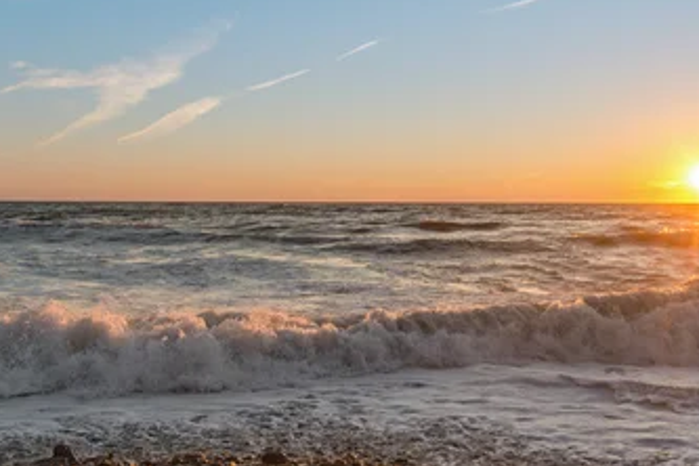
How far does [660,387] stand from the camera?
9.65 m

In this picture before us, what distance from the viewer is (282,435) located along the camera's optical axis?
7942mm

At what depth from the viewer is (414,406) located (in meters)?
9.06

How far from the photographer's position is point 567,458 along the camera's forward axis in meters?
6.93

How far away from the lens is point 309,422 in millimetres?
8415

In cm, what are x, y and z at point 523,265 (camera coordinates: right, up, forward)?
(501, -94, 2292)

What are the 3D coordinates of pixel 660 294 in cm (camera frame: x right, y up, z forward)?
(537, -108, 1367)

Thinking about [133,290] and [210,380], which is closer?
[210,380]

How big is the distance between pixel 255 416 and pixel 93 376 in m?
2.63

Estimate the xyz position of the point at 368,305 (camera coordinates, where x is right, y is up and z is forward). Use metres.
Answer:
(0.39, -1.39, 15.80)

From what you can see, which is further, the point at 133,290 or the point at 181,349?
the point at 133,290

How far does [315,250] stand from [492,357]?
16.5m

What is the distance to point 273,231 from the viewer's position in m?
35.7

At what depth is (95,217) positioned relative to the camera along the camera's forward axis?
172 ft

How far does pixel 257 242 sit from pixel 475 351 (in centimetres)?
1993

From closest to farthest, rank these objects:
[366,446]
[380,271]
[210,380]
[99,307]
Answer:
[366,446] < [210,380] < [99,307] < [380,271]

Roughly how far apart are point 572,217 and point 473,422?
48003 millimetres

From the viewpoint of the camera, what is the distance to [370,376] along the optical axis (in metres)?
10.8

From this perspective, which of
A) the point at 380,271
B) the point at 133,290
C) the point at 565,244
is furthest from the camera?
the point at 565,244

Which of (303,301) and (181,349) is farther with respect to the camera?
(303,301)

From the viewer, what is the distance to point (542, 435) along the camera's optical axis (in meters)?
7.67

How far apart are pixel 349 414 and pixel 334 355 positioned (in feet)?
8.20

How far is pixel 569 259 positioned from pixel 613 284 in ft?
20.4
